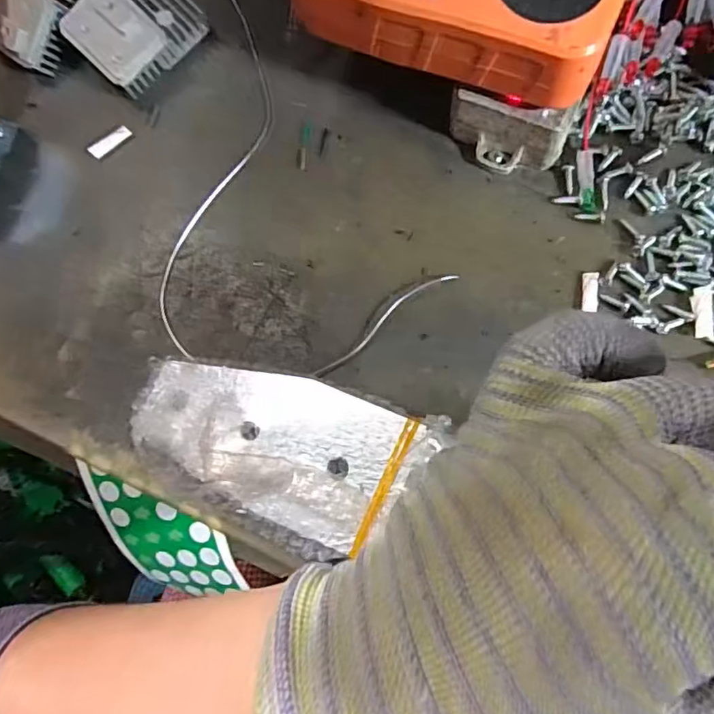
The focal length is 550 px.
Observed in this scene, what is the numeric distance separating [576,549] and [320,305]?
18.5cm

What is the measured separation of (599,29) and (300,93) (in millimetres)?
144

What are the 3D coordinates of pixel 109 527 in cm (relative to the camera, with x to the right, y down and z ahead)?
(-11.6, 8.1, 26.1)

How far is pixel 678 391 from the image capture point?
0.403 ft

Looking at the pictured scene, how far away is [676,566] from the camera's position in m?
0.084

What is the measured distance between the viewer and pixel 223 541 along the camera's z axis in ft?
0.809

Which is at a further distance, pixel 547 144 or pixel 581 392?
pixel 547 144

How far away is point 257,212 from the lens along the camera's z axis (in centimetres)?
27.3

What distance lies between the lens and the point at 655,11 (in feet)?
0.824

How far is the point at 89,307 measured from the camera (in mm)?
272

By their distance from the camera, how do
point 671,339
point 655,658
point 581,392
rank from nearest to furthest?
point 655,658 < point 581,392 < point 671,339

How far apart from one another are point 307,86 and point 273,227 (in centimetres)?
7.7

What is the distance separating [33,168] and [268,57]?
0.128 meters

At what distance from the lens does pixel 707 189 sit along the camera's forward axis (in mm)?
250

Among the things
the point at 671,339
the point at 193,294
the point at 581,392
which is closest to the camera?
the point at 581,392

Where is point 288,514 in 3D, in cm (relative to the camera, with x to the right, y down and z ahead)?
(-2.7, 6.2, 21.2)

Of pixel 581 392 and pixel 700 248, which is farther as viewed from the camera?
pixel 700 248

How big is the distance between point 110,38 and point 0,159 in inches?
3.03

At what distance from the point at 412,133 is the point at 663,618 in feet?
0.797

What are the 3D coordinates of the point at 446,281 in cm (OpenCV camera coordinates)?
(4.2, -3.4, 25.5)

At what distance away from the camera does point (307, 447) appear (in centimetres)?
22.3

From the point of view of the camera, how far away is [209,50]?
0.951ft
